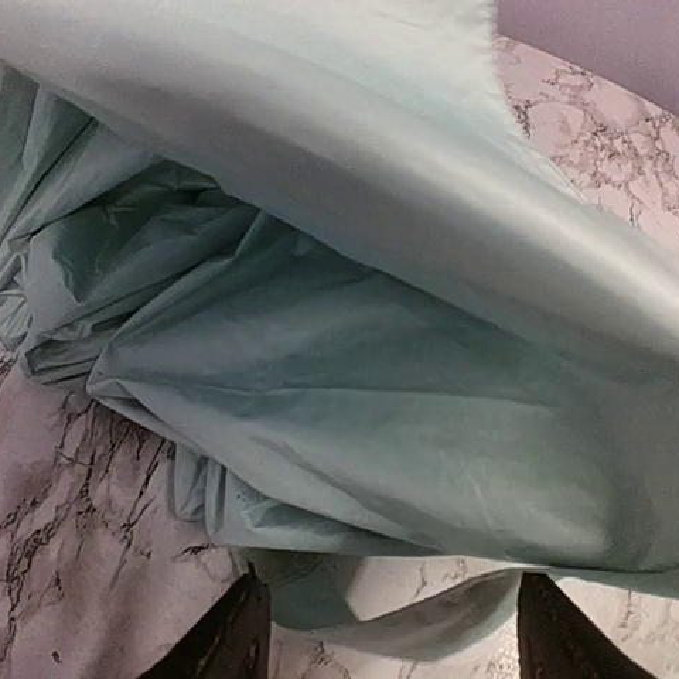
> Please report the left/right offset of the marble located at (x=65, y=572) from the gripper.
Left 132mm
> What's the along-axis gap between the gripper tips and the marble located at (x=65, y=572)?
35mm
